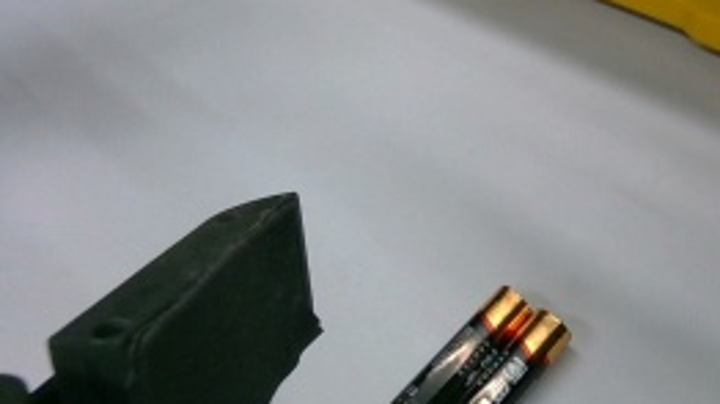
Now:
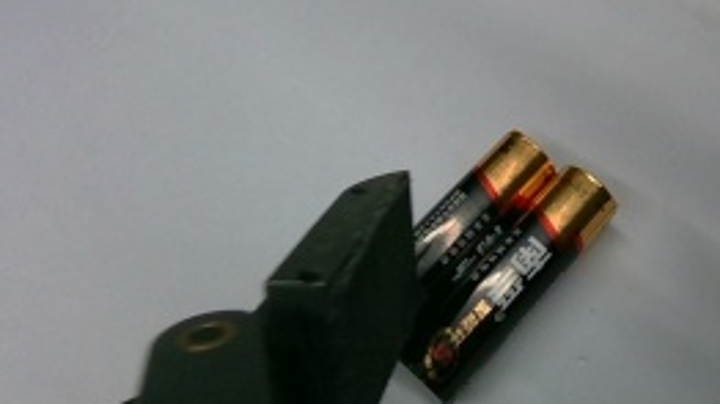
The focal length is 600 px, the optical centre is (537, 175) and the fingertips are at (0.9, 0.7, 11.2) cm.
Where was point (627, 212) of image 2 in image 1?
[581, 339]
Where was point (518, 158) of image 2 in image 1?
[507, 304]
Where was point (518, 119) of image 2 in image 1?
[506, 277]
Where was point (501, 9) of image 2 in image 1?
[495, 195]
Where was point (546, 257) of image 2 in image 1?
[524, 369]
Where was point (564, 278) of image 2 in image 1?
[537, 384]
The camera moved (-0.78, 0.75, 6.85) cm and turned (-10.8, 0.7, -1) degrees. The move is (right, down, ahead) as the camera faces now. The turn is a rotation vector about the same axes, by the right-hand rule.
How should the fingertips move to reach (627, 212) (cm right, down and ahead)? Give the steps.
Match in image 1: (581, 339)
Lens distortion: small
Without the rotation = (581, 339) rotated by (10.8, -0.7, 1) degrees = (571, 223)
Parallax in x = 571 - 627 = -56 px
Pixels from centre = 571 - 537 = 34 px
Depth = (focal length * move right - pixels from centre * move ahead) / parallax = (600 * (-0.78) - 34 * 6.85) / (-56) = (-468 - 232.9) / (-56) = -700.9 / (-56) = 12.5 cm
Right of the camera = (x - centre x) * depth / focal length = (627 - 537) * 12.5 / 600 = 1.9 cm
Down from the camera = (y - centre y) * depth / focal length = (212 - 175) * 12.5 / 600 = 0.8 cm
Offset = (right, down, depth) - fingertips = (1.9, 0.8, 12.5) - (0.9, 0.7, 11.2) = (1.0, 0.1, 1.3) cm
Between the fingers? maybe
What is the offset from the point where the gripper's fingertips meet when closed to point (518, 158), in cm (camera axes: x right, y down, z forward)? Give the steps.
Match in image 1: (507, 304)
Lens distortion: small
Without the rotation = (507, 304) rotated by (10.8, -0.7, 1) degrees = (499, 188)
Parallax in y = 188 - 158 = 30 px
Pixels from centre = 188 - 175 = 13 px
Depth = (focal length * move down - pixels from centre * move ahead) / parallax = (600 * 0.75 - 13 * 6.85) / 30 = (450 - 89.05) / 30 = 360.95 / 30 = 12.0 cm
Right of the camera = (x - centre x) * depth / focal length = (518 - 537) * 12.0 / 600 = -0.4 cm
Down from the camera = (y - centre y) * depth / focal length = (158 - 175) * 12.0 / 600 = -0.3 cm
Offset = (right, down, depth) - fingertips = (-0.4, -0.3, 12.0) - (0.9, 0.7, 11.2) = (-1.3, -1.0, 0.8) cm
Between the fingers? maybe
